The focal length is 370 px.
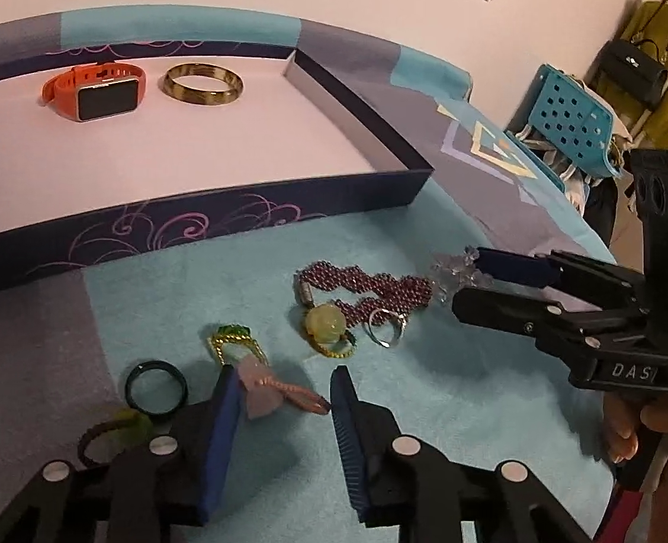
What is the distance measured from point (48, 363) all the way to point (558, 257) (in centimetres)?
27.5

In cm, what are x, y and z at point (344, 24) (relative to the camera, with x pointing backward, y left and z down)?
(-38.5, -2.4, -31.2)

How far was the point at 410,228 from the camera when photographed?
0.223 metres

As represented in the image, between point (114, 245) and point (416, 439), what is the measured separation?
12.6 cm

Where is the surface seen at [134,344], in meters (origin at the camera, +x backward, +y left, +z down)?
(-0.115, 0.071, 0.026)

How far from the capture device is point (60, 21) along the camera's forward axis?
0.624 ft

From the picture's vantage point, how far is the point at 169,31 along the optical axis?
26.4 cm

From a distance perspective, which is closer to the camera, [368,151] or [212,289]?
[212,289]

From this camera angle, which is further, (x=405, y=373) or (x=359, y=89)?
(x=359, y=89)

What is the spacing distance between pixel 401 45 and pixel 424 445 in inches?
20.81

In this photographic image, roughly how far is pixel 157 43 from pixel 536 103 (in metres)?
0.860

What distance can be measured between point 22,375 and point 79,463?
38 millimetres

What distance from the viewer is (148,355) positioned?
0.115 metres

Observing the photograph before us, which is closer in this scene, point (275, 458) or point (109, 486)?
point (109, 486)

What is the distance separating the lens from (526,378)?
185 millimetres

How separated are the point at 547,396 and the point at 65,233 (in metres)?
0.256

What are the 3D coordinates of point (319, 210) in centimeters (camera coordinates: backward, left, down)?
(-18.7, 0.7, -3.2)

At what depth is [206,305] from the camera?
0.138m

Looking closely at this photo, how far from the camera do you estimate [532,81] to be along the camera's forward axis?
0.712 meters

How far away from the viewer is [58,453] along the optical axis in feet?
0.263

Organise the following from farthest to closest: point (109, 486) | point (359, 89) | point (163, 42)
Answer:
point (359, 89), point (163, 42), point (109, 486)

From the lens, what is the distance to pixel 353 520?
4.22 inches

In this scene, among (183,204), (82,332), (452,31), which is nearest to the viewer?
(82,332)
